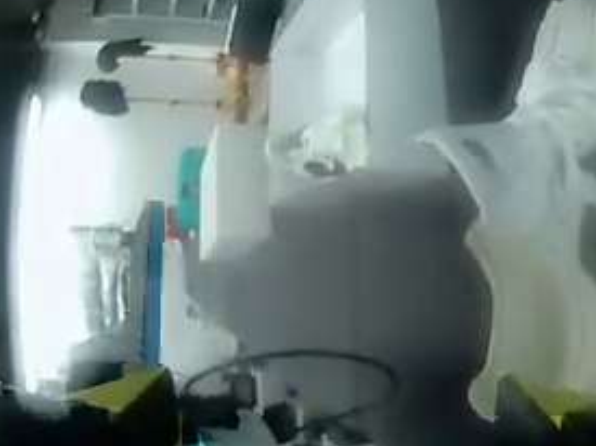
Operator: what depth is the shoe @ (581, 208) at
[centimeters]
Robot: 21.1
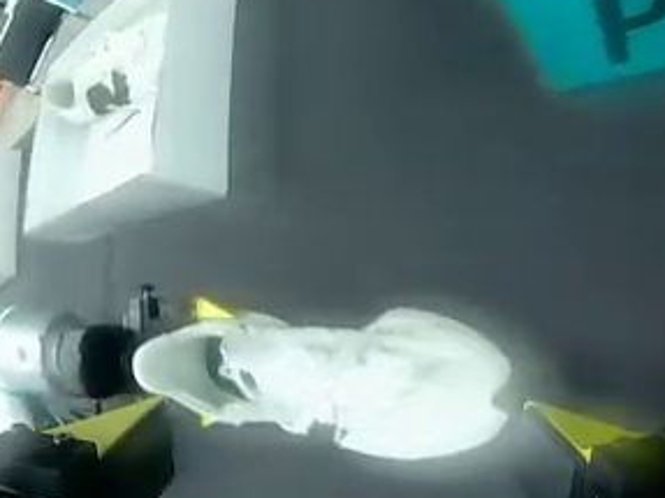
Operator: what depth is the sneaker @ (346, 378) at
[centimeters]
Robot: 28.8
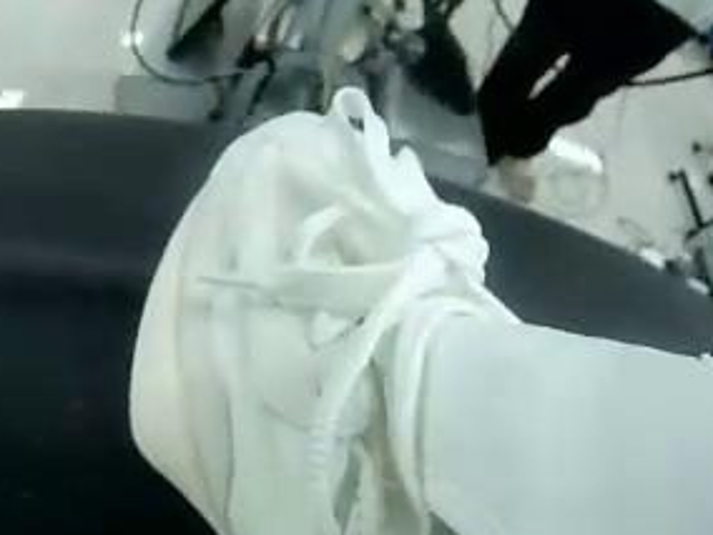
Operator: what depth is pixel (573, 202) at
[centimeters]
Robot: 165.6
